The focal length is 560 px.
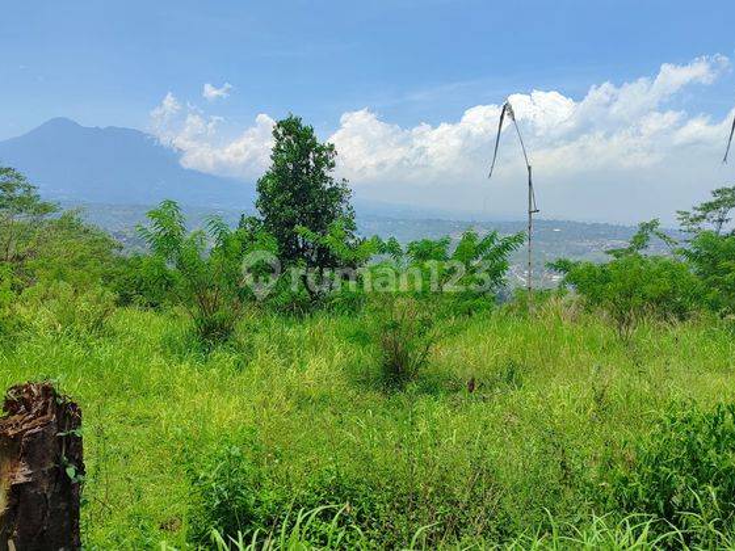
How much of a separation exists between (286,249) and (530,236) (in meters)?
4.56

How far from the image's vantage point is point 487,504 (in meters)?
3.13

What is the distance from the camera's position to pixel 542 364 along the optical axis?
6.44m

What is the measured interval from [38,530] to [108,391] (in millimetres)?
3333

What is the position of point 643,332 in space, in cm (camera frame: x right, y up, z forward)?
(385, -80, 784)

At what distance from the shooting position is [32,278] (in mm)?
9581

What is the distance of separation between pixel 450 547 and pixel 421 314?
11.1 ft

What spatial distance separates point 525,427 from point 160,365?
12.4 feet

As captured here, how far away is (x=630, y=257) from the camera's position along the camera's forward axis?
856 centimetres

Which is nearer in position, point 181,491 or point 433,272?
point 181,491

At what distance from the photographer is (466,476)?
3.41 meters

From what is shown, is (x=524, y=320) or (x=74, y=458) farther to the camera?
(x=524, y=320)

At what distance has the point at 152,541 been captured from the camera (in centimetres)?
284

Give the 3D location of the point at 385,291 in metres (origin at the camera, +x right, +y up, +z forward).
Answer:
(0.19, -0.18, 6.03)

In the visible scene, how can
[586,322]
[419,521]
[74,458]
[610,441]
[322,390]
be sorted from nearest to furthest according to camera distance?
[74,458]
[419,521]
[610,441]
[322,390]
[586,322]

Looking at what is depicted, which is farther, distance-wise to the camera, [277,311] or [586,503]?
[277,311]

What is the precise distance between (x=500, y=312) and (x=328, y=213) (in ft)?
12.7

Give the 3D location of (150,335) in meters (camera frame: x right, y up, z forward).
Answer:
(-2.74, -0.75, 7.07)

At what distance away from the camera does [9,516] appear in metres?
2.20

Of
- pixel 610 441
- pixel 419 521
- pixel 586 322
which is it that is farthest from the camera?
pixel 586 322

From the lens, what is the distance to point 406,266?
20.2ft

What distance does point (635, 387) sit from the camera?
203 inches

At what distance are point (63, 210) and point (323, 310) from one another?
2754cm
